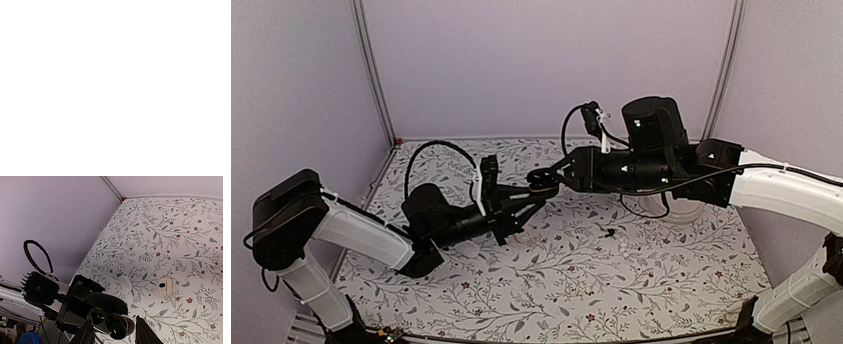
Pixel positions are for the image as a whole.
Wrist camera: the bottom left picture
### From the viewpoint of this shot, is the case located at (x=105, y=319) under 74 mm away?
No

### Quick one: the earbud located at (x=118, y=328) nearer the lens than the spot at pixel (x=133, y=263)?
Yes

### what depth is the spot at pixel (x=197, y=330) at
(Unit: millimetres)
~235 mm

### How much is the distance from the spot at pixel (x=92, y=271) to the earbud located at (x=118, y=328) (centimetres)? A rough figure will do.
~51 cm

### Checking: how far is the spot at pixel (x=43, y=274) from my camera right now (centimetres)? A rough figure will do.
~16 cm

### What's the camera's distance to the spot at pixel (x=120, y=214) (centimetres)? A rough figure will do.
~69 cm

